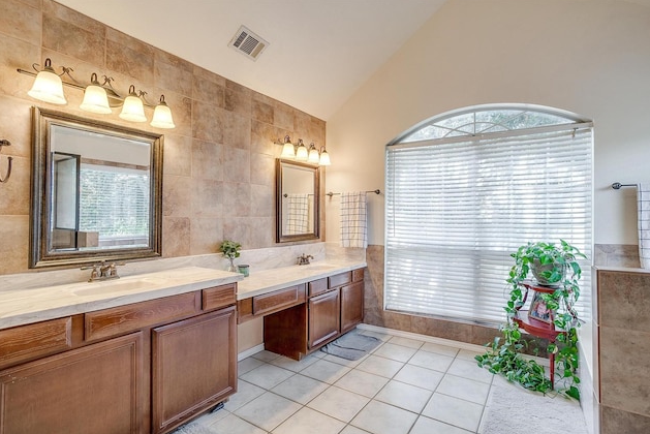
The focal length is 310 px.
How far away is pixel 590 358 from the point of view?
2067 millimetres

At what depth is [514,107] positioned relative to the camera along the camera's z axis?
3.09 meters

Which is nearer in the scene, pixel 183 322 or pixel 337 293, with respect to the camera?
pixel 183 322

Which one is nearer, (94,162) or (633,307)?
(633,307)

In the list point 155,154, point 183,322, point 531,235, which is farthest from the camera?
point 531,235

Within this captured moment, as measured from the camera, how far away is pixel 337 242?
3993 millimetres

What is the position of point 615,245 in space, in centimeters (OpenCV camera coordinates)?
(242, 24, 259)

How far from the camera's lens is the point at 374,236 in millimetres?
3768

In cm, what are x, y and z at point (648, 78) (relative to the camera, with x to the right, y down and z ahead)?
(262, -113, 252)

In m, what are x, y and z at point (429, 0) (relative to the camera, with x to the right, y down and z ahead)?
(1.04, -2.16, 3.12)

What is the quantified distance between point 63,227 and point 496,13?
4044mm

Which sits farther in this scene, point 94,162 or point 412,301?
point 412,301

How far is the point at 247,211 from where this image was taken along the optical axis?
10.1 feet

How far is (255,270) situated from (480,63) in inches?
121

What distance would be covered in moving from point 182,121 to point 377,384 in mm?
2683

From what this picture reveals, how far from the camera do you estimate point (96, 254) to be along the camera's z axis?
208 cm

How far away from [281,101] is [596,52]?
2928 mm

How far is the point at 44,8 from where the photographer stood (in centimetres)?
188

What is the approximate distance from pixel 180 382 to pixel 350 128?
3.17 m

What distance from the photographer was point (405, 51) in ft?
11.5

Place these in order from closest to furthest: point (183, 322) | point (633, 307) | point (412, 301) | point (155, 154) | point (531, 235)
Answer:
point (633, 307), point (183, 322), point (155, 154), point (531, 235), point (412, 301)

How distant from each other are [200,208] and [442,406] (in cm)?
244

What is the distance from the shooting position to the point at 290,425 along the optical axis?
6.75 feet
